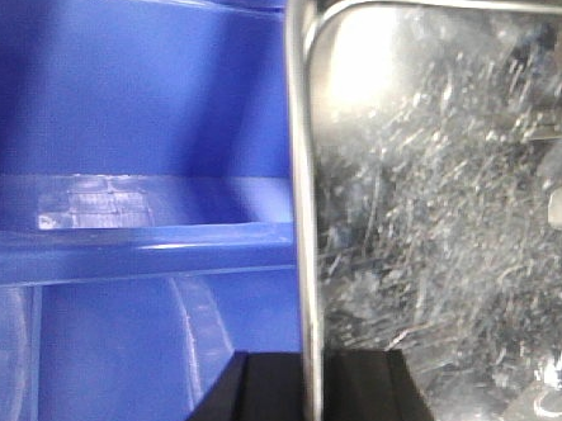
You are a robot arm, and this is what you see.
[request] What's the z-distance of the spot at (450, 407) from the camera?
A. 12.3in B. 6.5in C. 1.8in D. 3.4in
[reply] B
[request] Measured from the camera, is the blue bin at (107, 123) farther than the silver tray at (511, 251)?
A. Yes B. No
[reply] A
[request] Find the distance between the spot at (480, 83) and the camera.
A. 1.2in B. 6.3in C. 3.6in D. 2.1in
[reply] B
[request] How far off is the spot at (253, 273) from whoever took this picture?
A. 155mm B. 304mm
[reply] B
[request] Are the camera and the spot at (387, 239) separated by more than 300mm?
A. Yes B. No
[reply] B
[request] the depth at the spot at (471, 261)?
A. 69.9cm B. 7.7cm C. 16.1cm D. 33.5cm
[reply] C
